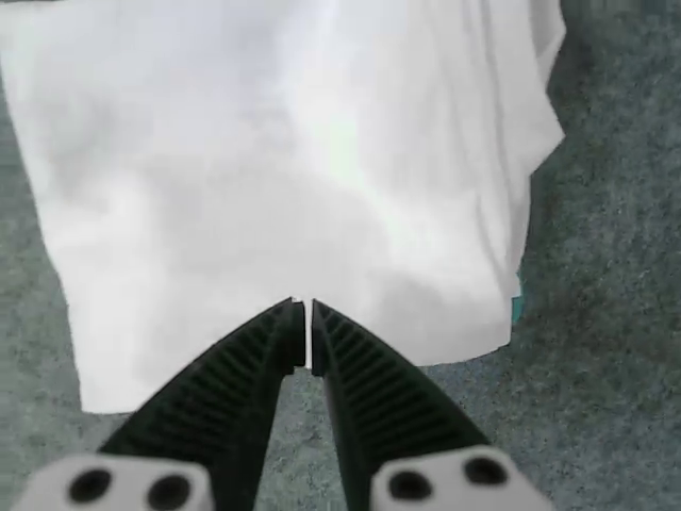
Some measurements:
In terms of distance from the camera, does the surface at x=609, y=270 exceed the surface at x=26, y=440? Yes or no?

No

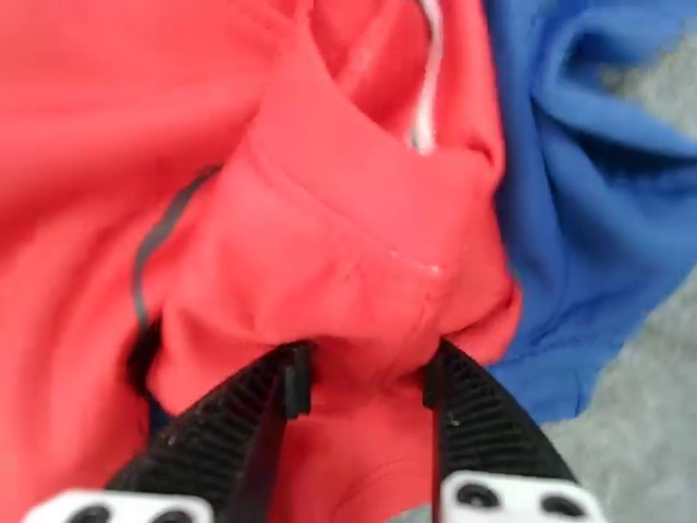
In terms of distance from the camera, does the surface at x=601, y=238 exceed the surface at x=573, y=495? Yes or no?

Yes

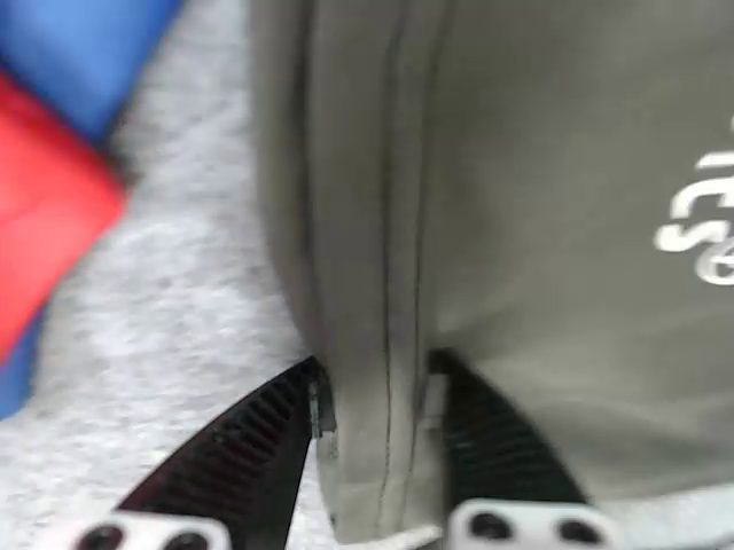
In terms of distance from the camera, does the surface at x=304, y=322 exceed the surface at x=528, y=55? Yes or no?

Yes

